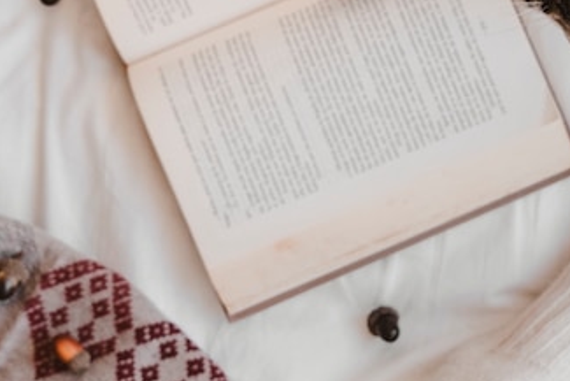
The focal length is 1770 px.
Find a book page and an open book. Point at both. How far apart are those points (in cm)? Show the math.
Book page: pixel (351, 123), depth ≈ 101.9 cm
Open book: pixel (258, 14), depth ≈ 101.8 cm
Offset in the image plane ≈ 8.2 cm
Depth offset = 101.9 - 101.8 = 0.1 cm
Total distance = sqrt(offset in the image plane^2 + depth offset^2) = sqrt(8.2^2 + 0.1^2) = 8.2 cm
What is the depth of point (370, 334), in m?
1.04
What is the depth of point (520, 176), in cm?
102.9
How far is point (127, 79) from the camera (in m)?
1.03
